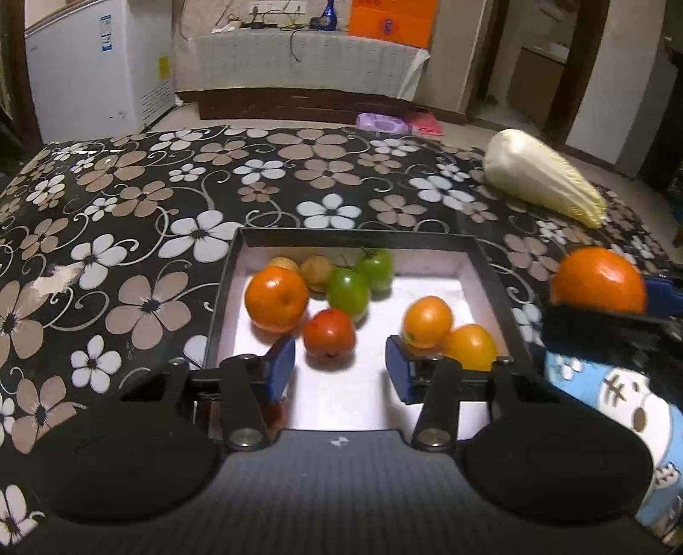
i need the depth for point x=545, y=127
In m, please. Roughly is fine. 2.17 m.
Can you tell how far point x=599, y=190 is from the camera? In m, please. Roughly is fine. 0.48 m.
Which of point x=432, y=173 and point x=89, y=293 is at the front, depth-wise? Point x=89, y=293.
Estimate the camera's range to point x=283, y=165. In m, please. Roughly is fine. 0.35 m.
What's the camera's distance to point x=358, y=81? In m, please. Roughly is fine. 1.43 m.
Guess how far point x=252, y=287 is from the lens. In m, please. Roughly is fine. 0.18 m.
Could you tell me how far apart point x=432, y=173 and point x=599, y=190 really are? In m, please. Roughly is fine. 0.43 m.
